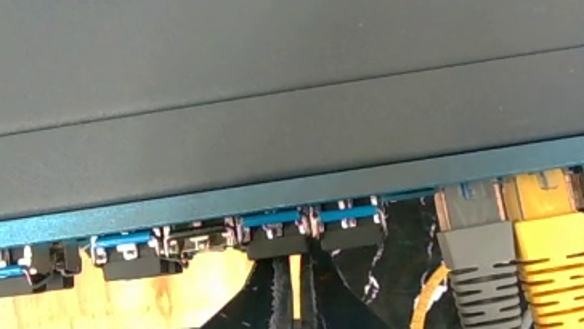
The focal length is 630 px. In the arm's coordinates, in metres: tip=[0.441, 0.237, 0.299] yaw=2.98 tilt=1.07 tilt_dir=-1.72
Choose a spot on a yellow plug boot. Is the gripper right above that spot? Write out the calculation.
Yellow plug boot: at (551, 238)
Going straight down, the gripper lands at: (295, 250)
Offset right in the image ≈ 0.051 m
Offset up in the image ≈ 0.000 m
Image right, in the arm's axes = (cos(yaw), sin(yaw)) = (cos(2.98), sin(2.98)) = (-0.987, 0.161)
Image up, in the arm's axes = (-sin(yaw), cos(yaw)) = (-0.161, -0.987)
Move = offset right * image right + offset up * image up = 0.051 * (-0.987, 0.161) + 0.000 * (-0.161, -0.987) = (-0.050, 0.008) m
Target = tip + move = (0.441, 0.237) + (-0.050, 0.008) = (0.391, 0.245) m
Length of the move = sqrt((-0.050)^2 + 0.008^2) = 0.051 m
Lined up (within 0.02 m)? 0.051 >= 0.02, so no
